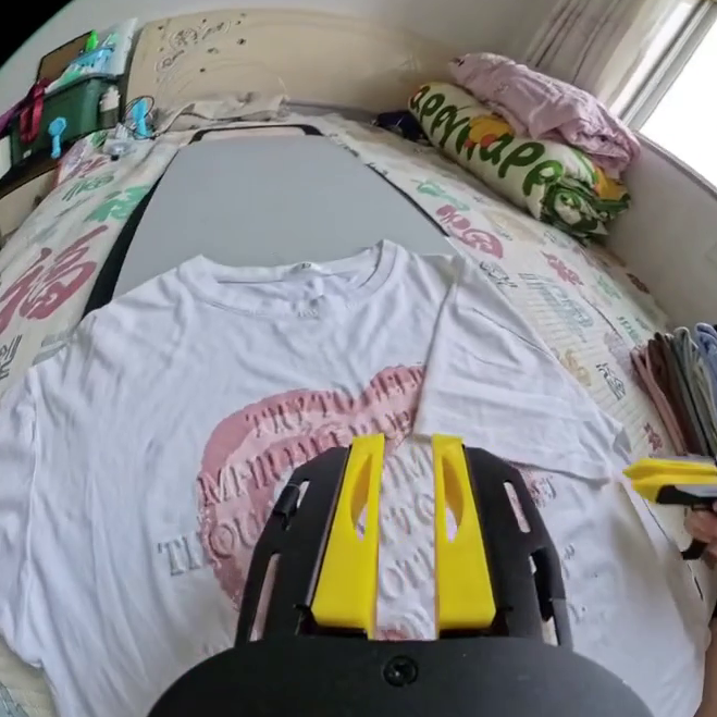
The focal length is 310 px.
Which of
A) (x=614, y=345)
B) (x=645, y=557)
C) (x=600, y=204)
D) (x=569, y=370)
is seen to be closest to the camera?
(x=645, y=557)

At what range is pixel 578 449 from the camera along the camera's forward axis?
30.1cm

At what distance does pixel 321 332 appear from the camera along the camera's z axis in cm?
34.1

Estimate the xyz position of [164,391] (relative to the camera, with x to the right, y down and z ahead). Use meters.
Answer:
(-0.186, 0.021, 0.264)

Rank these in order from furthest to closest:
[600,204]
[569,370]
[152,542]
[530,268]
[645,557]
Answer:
1. [600,204]
2. [530,268]
3. [569,370]
4. [645,557]
5. [152,542]

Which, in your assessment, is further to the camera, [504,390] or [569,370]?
[569,370]

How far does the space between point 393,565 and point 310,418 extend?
5.65 inches

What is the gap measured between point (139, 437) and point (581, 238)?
1.769 metres

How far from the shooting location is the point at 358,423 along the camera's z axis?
0.272 m

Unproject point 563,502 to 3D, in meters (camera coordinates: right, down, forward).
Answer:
(0.217, 0.144, 0.250)

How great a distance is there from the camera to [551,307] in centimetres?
56.2

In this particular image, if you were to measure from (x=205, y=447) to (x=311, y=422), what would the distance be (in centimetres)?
9.5

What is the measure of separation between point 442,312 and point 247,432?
0.939 ft

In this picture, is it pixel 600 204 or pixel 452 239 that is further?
pixel 600 204

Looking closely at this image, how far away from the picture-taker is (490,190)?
47.14 inches

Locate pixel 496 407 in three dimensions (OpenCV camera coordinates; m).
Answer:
(0.154, 0.051, 0.315)

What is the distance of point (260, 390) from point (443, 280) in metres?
0.322

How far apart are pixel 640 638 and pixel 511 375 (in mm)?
376

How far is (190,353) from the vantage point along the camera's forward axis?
29.6 cm

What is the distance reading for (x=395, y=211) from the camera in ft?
2.030

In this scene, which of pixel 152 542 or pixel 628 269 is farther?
pixel 628 269

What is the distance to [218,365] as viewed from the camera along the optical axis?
292 mm

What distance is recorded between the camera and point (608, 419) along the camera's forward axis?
36.2cm
